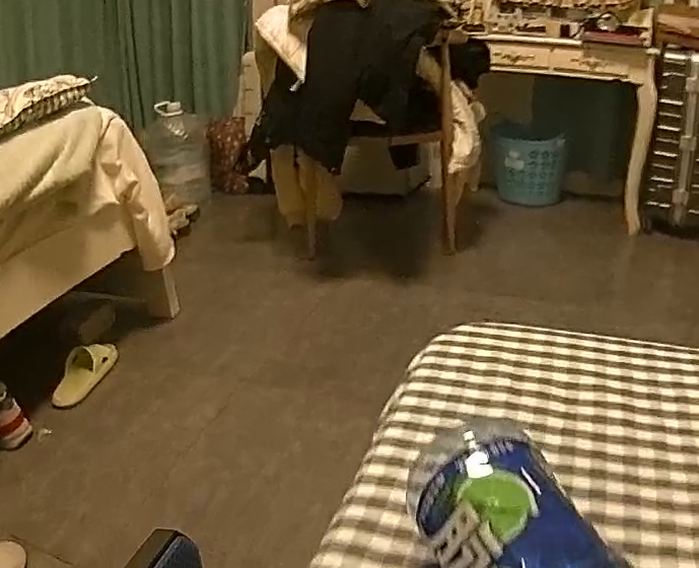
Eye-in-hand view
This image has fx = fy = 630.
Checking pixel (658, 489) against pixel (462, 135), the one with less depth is pixel (658, 489).
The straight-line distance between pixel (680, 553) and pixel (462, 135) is 1.65 meters.
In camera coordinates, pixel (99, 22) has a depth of 3.10 meters.
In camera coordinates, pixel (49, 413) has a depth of 1.30 meters.
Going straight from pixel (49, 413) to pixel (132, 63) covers 2.56 meters.
